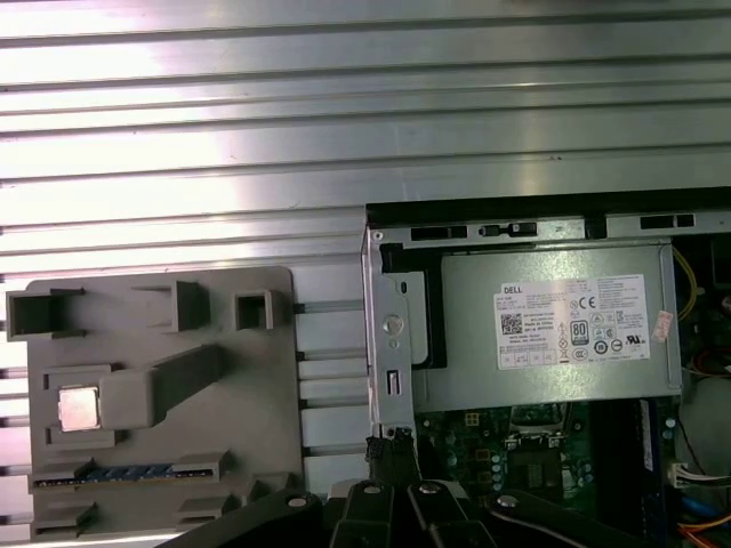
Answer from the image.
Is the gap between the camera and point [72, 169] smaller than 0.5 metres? Yes.
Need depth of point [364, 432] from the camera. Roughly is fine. 0.37 metres.
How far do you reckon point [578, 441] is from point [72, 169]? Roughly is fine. 0.48 metres.
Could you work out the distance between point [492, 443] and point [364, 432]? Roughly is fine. 0.10 metres.
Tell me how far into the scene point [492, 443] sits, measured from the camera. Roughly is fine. 0.36 metres.
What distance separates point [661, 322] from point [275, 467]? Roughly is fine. 0.30 metres.
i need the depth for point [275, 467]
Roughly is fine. 0.37 metres.
